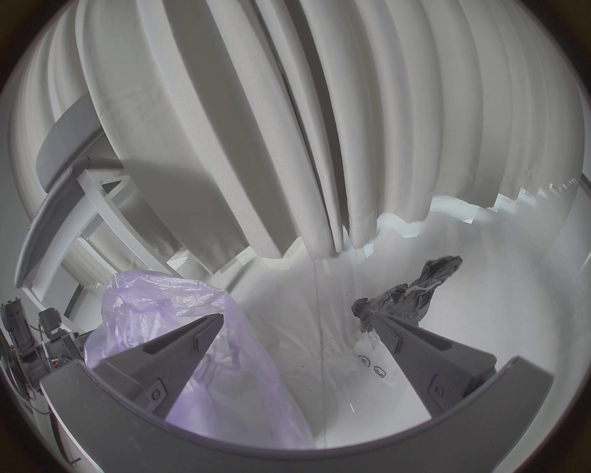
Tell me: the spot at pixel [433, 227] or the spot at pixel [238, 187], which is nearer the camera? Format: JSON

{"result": "spot at pixel [238, 187]"}

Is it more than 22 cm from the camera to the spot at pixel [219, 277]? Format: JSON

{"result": true}

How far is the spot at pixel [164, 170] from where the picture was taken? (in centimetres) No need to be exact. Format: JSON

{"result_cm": 27}

